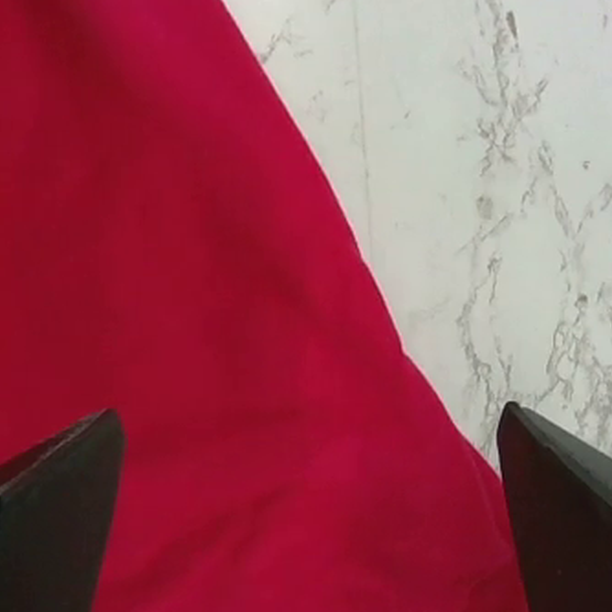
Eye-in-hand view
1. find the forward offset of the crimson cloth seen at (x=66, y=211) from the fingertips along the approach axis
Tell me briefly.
9.9 cm.
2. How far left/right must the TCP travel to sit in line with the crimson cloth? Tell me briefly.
Just about 7.8 cm to the left.
